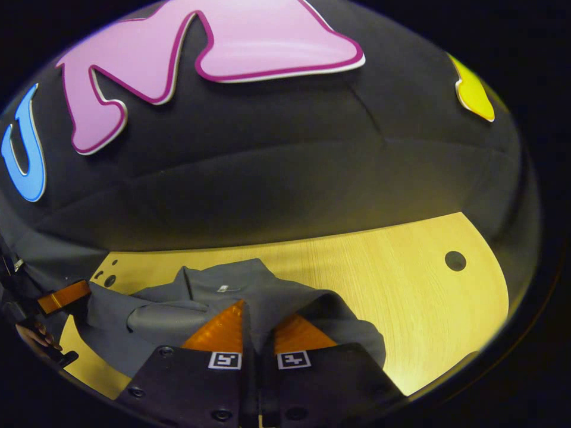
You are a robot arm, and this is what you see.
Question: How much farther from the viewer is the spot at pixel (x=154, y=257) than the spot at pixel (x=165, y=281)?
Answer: ~7.5 centimeters

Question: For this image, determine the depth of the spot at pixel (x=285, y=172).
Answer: ~23.5 centimeters

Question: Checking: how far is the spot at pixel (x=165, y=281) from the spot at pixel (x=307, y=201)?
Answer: ~36.5 centimeters

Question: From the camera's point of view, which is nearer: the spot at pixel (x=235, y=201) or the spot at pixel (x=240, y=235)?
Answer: the spot at pixel (x=235, y=201)

